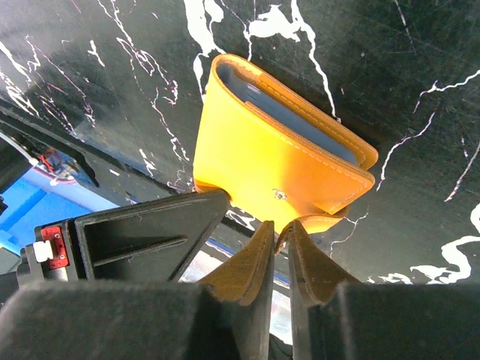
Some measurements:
The distance between the lens and the card holder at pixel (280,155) is 13.2cm.
